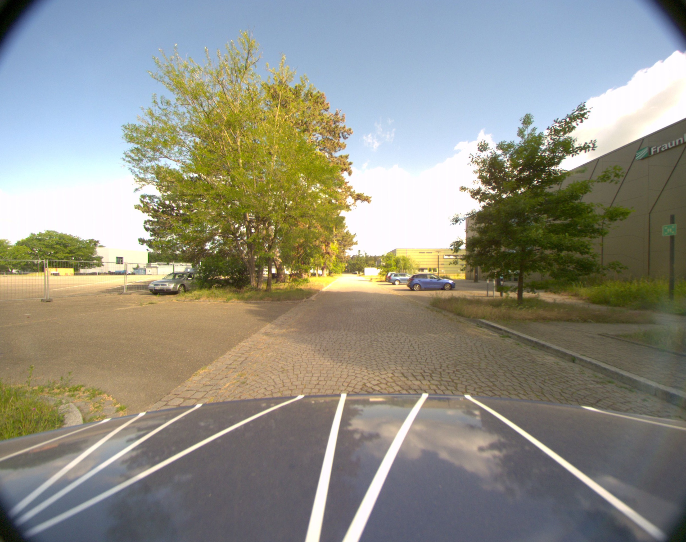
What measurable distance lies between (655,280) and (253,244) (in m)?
21.5

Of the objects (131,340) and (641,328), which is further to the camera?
(641,328)

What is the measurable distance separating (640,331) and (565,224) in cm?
347

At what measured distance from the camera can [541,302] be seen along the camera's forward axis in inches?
447

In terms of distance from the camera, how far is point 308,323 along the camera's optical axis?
25.9 feet

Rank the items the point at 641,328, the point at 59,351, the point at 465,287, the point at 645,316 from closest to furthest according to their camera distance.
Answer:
1. the point at 59,351
2. the point at 641,328
3. the point at 645,316
4. the point at 465,287

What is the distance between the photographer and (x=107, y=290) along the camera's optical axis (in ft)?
62.1

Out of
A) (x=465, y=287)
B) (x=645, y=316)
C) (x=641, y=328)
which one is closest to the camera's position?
(x=641, y=328)

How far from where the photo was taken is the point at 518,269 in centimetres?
894

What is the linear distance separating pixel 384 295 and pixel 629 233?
16.9 m

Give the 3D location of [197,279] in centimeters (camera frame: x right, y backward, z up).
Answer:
(-926, -1514, -36)

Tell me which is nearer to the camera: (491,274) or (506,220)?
(506,220)

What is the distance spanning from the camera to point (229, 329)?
22.8 feet

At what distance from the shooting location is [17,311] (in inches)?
376

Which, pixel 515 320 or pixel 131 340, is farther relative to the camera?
pixel 515 320

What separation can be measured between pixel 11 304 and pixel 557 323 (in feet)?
72.8

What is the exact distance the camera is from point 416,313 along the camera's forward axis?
9700 millimetres

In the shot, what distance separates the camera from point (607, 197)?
1758 cm

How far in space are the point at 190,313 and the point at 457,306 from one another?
35.2ft

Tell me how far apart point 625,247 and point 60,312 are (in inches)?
1236

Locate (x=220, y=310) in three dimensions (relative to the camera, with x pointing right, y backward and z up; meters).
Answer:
(-5.24, -10.19, -1.57)

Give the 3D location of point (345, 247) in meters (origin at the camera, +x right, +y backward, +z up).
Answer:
(0.20, -45.43, 4.97)

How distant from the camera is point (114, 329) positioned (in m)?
6.75
